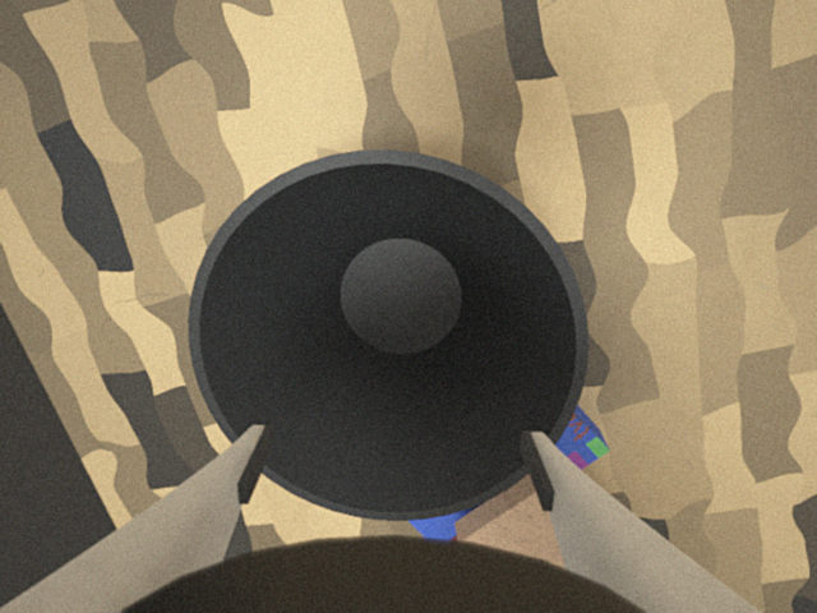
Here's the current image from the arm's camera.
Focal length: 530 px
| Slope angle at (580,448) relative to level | 0° |
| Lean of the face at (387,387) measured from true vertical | 31° |
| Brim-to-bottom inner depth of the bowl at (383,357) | 67 millimeters |
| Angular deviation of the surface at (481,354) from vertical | 31° |
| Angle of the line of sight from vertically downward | 20° |
